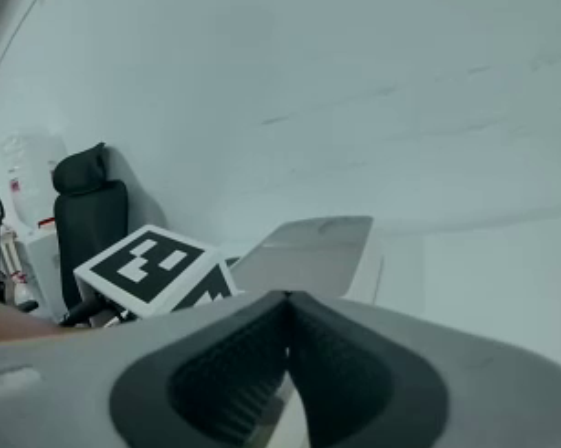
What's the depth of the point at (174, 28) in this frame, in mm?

630 mm

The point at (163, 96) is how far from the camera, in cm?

72.8 cm

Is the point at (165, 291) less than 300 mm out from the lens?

yes

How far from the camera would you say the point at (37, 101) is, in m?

1.141 m

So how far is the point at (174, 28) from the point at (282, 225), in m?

0.635 m

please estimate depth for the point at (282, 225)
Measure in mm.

567 mm

